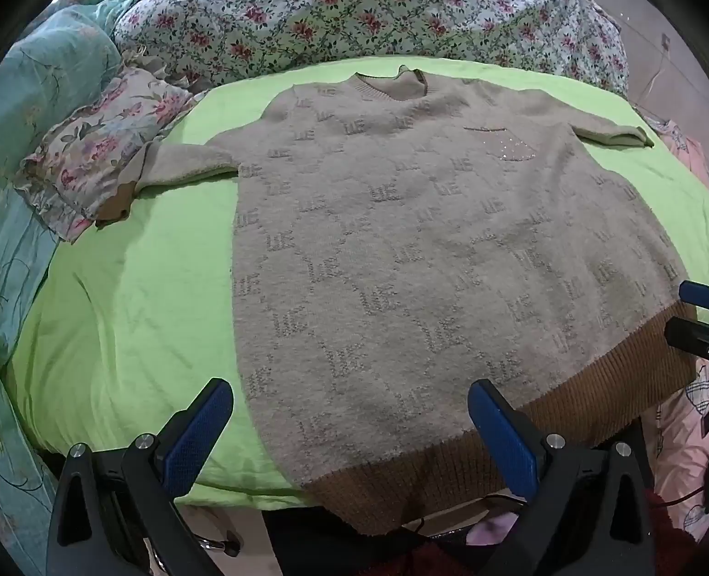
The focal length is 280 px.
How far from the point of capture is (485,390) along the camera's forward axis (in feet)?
0.30

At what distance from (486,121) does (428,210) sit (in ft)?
0.81

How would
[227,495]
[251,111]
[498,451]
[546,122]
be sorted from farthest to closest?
[251,111], [546,122], [227,495], [498,451]

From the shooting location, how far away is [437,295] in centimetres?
17.6

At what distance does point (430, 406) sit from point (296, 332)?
9.4 centimetres

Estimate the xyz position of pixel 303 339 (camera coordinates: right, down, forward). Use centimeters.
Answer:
(-3.2, 3.2, 17.5)

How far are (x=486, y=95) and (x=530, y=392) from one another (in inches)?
18.55

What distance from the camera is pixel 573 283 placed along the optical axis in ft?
0.55

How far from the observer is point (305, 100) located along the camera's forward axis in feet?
1.13

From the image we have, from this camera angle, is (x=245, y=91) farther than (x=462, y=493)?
Yes

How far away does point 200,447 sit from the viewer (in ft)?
0.24

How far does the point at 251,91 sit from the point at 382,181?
1.377 ft

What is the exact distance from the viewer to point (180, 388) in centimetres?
18.7

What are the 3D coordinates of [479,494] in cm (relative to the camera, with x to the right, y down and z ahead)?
(7.9, 12.7, 13.1)

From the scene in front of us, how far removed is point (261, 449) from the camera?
0.548 feet

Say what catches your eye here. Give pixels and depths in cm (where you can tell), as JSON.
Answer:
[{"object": "lime green sheet", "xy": [126, 289], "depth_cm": 24.3}, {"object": "floral pillow", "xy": [104, 143]}, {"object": "flowered quilt", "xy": [356, 27]}, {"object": "beige knitted sweater", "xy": [425, 247], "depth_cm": 19.8}]

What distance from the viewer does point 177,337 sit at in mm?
210
